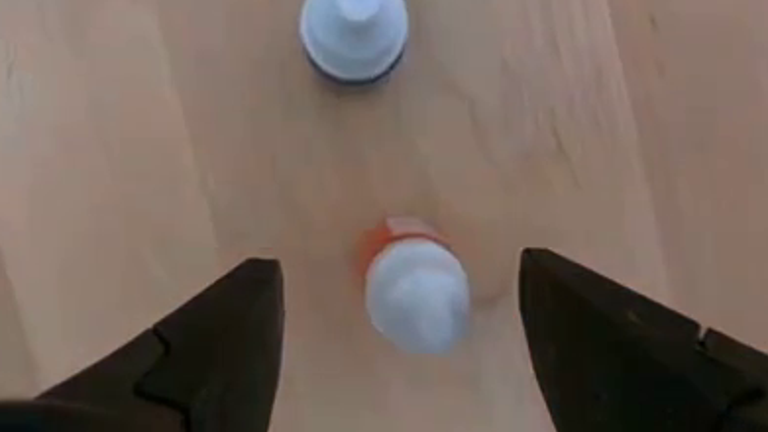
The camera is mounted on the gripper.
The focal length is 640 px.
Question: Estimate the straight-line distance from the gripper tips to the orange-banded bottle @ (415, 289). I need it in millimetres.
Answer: 16 millimeters

